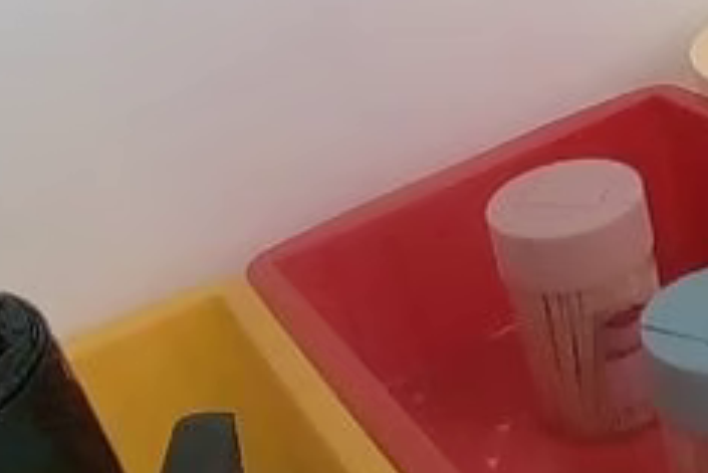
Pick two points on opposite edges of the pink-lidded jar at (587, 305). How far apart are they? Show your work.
Real size ≈ 9.3 cm
Endpoints: (557, 162), (614, 430)
Apparent size = sqrt((614 - 557)^2 + (430 - 162)^2) = 274 px
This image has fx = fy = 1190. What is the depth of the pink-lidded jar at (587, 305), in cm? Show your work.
Distance = focal length * real size / apparent size = 1190 * 9.3 / 274 = 40.4 cm
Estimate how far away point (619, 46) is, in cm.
51.2
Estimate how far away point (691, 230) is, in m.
0.483
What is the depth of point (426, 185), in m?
0.458
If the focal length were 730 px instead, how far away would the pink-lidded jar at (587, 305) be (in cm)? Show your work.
Distance = focal length * real size / apparent size = 730 * 9.3 / 274 = 24.8 cm
